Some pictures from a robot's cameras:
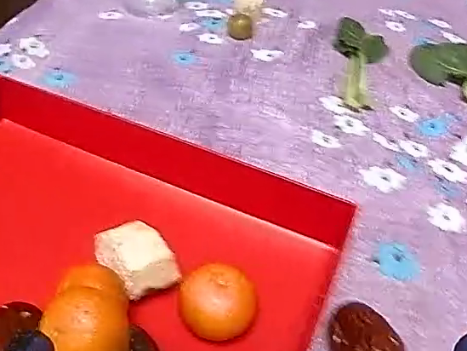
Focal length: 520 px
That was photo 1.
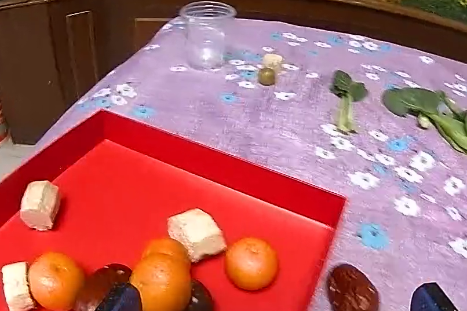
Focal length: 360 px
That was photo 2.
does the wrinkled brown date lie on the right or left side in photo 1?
Right.
